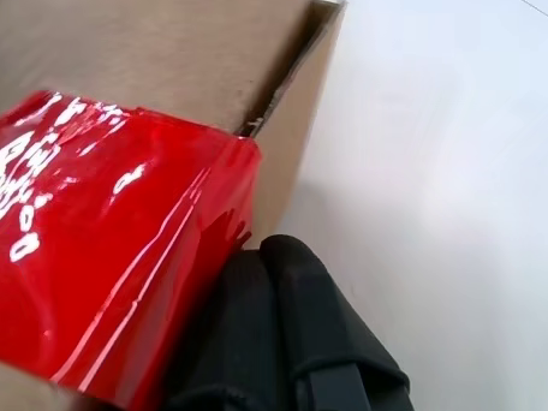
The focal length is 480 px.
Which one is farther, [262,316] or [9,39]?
[9,39]

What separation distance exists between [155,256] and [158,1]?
7.8 centimetres

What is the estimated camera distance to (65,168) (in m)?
0.07

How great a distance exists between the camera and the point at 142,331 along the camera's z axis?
59 millimetres

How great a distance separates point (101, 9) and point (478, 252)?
139mm

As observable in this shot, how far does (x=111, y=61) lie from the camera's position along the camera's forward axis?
0.10 meters

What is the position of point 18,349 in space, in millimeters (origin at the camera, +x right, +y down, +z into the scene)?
(-33, 18, 57)

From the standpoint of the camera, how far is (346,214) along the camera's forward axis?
0.17 meters

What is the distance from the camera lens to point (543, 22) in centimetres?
25.0

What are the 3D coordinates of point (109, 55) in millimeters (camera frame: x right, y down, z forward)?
(-37, -33, 103)

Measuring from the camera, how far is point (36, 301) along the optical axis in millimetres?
60

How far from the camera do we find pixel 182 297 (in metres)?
0.07

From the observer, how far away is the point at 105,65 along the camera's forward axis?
101mm

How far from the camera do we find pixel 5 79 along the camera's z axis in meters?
0.10

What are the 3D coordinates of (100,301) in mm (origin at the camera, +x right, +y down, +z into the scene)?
(-23, 12, 59)

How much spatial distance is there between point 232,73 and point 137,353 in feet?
0.20

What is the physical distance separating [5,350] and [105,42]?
7.4 centimetres

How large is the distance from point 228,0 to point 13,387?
96mm

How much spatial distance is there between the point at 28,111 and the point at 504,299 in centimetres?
14.6

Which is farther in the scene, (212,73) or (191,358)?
(212,73)

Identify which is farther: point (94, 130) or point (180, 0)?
point (180, 0)

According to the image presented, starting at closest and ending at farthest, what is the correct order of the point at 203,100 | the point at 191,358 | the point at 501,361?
the point at 191,358
the point at 203,100
the point at 501,361

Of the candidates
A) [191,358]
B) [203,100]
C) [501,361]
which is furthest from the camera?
[501,361]
